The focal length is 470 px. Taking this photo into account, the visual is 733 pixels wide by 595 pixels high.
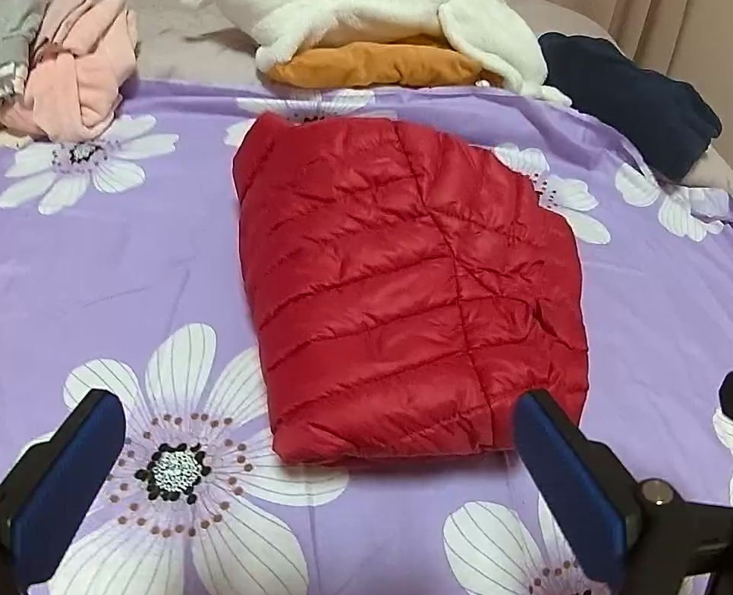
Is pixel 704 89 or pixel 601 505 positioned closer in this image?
pixel 601 505

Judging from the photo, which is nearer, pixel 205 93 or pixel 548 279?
pixel 548 279

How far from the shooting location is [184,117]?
0.552m

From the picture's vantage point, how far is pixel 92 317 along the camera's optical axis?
1.065 ft

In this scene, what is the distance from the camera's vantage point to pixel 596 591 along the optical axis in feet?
0.751

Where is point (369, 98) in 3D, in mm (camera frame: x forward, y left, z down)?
(551, -7, -247)

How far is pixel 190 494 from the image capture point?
249 millimetres

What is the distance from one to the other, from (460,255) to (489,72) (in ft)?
1.298

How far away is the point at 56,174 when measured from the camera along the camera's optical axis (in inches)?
17.35

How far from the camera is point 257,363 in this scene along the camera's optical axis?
12.68 inches

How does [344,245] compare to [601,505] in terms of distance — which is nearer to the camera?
[601,505]

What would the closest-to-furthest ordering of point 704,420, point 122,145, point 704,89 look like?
point 704,420 → point 122,145 → point 704,89

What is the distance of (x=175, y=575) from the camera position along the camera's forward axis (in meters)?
0.212

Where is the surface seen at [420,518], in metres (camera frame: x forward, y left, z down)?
(0.261, -0.035, 0.133)

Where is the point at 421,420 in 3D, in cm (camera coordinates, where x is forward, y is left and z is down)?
(23.3, -2.9, 6.3)

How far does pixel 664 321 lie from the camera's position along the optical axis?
1.342ft

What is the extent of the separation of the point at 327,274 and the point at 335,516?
0.480ft

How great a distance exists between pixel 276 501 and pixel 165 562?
0.251 ft

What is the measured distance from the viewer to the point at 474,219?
0.303 m

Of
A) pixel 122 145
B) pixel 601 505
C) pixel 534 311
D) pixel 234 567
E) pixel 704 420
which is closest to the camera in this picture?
pixel 601 505

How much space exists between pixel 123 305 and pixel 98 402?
0.279 meters

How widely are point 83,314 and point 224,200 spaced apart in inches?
7.27

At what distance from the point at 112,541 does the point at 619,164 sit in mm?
704
